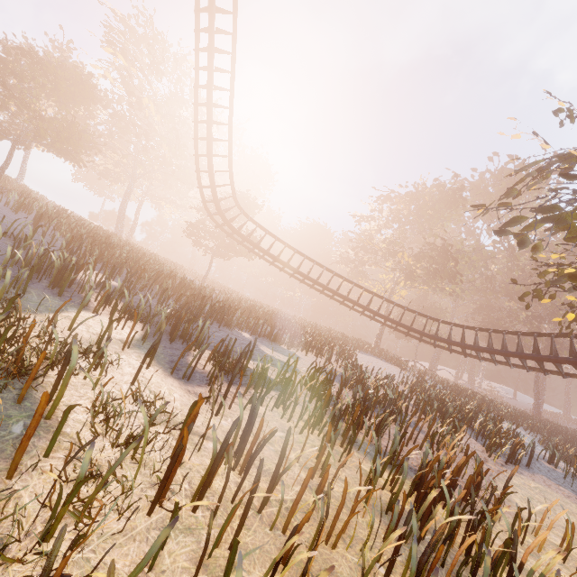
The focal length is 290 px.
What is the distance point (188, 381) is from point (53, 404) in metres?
3.07

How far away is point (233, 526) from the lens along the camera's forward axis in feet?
11.8

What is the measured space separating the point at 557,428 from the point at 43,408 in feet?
160

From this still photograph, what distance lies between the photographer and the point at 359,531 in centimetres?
446

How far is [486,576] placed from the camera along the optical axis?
3.58 metres

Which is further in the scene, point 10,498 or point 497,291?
point 497,291

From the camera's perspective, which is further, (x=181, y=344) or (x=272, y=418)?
(x=181, y=344)

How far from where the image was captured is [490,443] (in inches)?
468

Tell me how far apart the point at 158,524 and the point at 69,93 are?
3357 cm

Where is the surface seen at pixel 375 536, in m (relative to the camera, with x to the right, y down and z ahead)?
(1.25, 3.56, 4.14)

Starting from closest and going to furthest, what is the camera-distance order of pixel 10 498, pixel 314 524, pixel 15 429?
pixel 10 498, pixel 15 429, pixel 314 524

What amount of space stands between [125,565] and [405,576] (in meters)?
3.42

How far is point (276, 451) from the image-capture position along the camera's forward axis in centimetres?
562

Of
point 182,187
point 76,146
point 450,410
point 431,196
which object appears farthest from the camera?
point 182,187

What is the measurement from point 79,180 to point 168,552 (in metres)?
79.9

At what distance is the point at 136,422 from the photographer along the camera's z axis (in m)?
4.64

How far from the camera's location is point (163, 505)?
11.3 ft

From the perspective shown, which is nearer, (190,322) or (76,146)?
(190,322)

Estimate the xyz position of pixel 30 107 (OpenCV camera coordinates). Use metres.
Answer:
(-19.33, -13.53, 21.59)

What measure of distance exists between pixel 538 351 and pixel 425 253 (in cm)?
2301

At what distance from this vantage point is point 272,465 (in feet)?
16.8

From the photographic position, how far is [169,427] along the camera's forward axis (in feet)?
15.7

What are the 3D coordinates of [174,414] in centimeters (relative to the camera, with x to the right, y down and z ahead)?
(-210, 231, 530)
